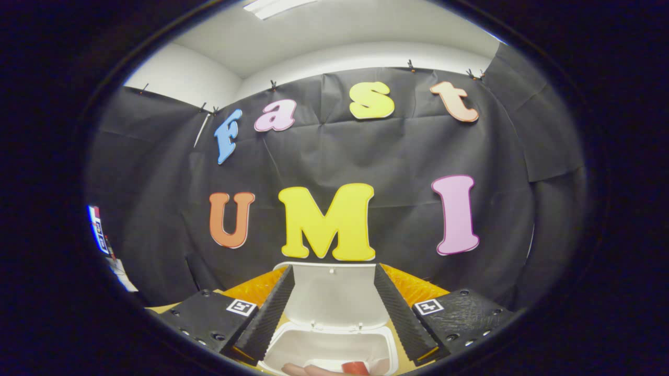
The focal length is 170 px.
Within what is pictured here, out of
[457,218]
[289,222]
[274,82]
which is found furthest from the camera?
[274,82]

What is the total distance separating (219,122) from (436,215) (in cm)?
127.9

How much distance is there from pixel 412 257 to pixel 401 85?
831 millimetres

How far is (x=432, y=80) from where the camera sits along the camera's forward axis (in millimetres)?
532

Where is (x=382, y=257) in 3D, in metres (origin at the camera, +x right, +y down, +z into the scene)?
(0.161, 0.252, 0.522)

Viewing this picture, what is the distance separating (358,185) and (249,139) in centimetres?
59.1

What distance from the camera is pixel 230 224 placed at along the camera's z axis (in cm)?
64.4

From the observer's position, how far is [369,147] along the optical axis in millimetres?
589

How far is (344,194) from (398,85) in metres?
0.637

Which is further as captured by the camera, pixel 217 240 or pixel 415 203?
pixel 217 240

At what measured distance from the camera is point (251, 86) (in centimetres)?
119.7

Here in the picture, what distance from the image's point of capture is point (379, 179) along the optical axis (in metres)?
0.562

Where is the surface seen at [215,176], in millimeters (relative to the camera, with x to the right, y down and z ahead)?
(-643, -103, 711)

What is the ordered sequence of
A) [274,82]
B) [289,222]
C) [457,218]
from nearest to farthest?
[457,218] → [289,222] → [274,82]

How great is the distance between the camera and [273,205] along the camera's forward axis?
2.036ft

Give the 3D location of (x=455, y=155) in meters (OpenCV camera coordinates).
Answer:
(0.439, -0.157, 0.486)

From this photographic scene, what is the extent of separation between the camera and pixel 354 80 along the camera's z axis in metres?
0.631

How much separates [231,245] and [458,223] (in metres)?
0.931

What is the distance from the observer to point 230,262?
0.610 meters

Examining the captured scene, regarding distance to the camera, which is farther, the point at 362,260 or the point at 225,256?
the point at 225,256

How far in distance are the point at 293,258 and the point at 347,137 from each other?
22.56 inches

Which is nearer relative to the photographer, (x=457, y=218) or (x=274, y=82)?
(x=457, y=218)

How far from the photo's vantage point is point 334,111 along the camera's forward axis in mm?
630
